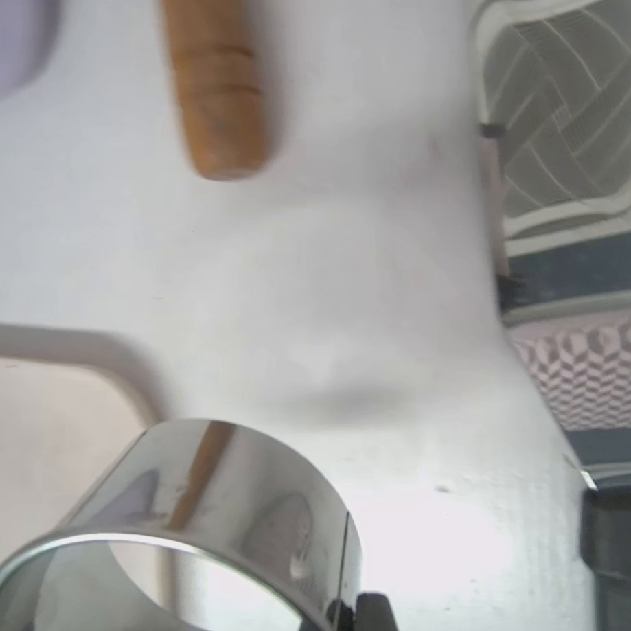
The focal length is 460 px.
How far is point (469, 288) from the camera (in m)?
0.145
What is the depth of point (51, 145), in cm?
17.9
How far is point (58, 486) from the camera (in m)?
0.206
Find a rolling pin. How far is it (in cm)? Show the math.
Pixel: (213, 68)
Endpoints: (169, 53), (249, 38)
Span in pixels = √((249 − 169)² + (53 − 38)²) = 81 px
Actual span ≈ 2.4 cm
Distance from the camera = focal length × actual span ÷ span in pixels = 460 × 2.4 ÷ 81 = 13.6 cm
